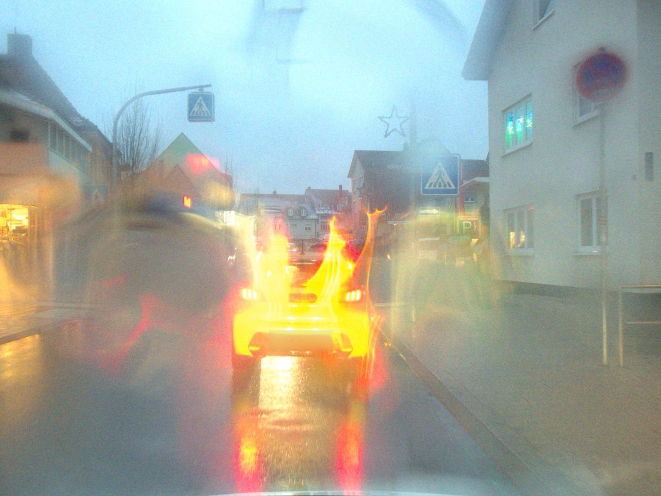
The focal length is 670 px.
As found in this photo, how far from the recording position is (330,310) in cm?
768

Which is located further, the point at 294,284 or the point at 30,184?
the point at 30,184

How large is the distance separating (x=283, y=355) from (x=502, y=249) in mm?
13514

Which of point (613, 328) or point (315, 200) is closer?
point (315, 200)

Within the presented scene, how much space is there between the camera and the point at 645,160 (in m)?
12.6

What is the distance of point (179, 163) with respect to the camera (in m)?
75.5

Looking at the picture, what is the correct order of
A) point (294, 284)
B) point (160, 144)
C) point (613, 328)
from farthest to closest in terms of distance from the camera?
point (160, 144) → point (613, 328) → point (294, 284)

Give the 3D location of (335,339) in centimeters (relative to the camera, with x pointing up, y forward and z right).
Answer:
(-100, 765, 6)

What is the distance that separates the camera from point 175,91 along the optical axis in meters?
19.5

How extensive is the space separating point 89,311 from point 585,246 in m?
11.7

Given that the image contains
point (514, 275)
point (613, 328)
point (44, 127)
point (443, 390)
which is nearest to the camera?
point (443, 390)

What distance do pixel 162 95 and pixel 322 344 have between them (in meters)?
13.9

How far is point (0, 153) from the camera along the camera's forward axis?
24885mm

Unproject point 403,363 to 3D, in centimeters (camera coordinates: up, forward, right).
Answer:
(-149, 909, 99)

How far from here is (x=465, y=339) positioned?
10.9m

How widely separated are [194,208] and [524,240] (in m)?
33.1

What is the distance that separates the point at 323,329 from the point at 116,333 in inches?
527

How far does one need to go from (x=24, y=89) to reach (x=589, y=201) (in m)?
30.5

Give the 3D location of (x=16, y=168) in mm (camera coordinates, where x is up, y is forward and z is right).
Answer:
(2852, 24946, -11925)

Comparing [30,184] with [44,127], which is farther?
[44,127]

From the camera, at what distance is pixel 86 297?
19349 millimetres

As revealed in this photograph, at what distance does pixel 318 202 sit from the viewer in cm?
765

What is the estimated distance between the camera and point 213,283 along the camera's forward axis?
121ft
